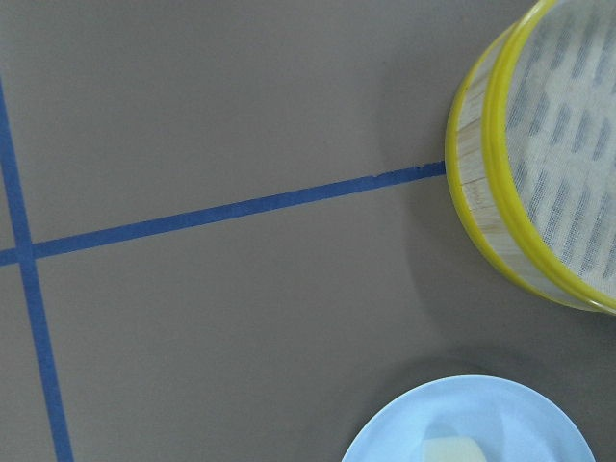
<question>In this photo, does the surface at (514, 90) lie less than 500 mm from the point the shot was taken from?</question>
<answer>yes</answer>
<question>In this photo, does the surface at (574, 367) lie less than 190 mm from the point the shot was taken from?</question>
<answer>no</answer>
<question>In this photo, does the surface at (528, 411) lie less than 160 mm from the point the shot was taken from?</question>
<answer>no</answer>
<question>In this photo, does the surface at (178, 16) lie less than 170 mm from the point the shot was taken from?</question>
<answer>no</answer>
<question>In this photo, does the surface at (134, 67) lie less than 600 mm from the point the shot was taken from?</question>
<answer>yes</answer>
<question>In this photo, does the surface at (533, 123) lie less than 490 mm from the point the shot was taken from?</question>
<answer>yes</answer>
